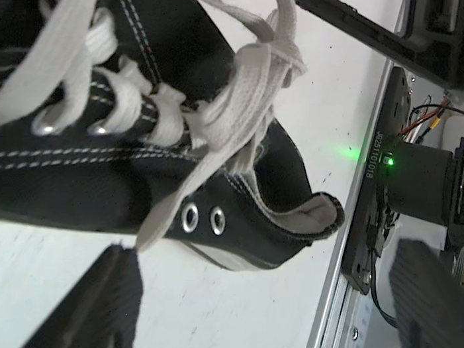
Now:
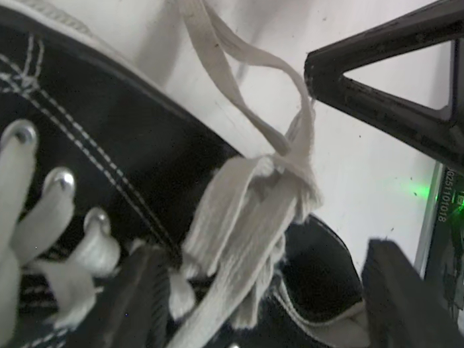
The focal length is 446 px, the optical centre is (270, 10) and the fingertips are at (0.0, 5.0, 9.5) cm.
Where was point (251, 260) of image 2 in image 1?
[251, 115]
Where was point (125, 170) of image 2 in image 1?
[147, 33]
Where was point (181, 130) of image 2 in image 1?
[188, 9]
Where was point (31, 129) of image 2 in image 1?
out of view
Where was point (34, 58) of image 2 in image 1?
out of view
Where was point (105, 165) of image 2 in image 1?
[134, 22]
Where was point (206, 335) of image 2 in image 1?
[209, 172]
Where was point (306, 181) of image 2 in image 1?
[291, 59]
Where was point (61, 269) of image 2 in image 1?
[118, 77]
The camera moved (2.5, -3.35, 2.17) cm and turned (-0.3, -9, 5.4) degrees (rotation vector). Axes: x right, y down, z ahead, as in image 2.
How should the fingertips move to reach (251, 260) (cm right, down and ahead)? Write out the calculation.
Same point in image 1: (251, 115)
Lens distortion: small
Without the rotation = (251, 115) rotated by (0.3, 9, -5.4) degrees = (331, 111)
Shift in y = 111 - 260 = -149 px
Pixels from centre = 111 - 10 = 101 px
Depth = (focal length × move down - pixels from centre × move ahead) / shift = (446 × (-3.35) - 101 × 2.17) / (-149) = (-1494.1 - 219.17) / (-149) = -1713.27 / (-149) = 11.5 cm
Right of the camera ≈ -0.5 cm
Down from the camera ≈ 6.0 cm
Offset = (right, down, depth) - fingertips = (-0.5, 6.0, 11.5) - (0.0, 5.0, 9.5) = (-0.5, 1.0, 2.0) cm
Would closing now pinch that exact spot? maybe
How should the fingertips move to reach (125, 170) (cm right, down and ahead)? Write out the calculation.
Same point in image 1: (147, 33)
Lens distortion: small
Without the rotation = (147, 33) rotated by (0.3, 9, -5.4) degrees = (222, 38)
Shift in y = 38 - 170 = -132 px
Pixels from centre = 38 - 10 = 28 px
Depth = (focal length × move down - pixels from centre × move ahead) / shift = (446 × (-3.35) - 28 × 2.17) / (-132) = (-1494.1 - 60.76) / (-132) = -1554.86 / (-132) = 11.8 cm
Right of the camera ≈ -3.8 cm
Down from the camera ≈ 3.9 cm
Offset = (right, down, depth) - fingertips = (-3.8, 3.9, 11.8) - (0.0, 5.0, 9.5) = (-3.8, -1.1, 2.3) cm
Would closing now pinch that exact spot? no
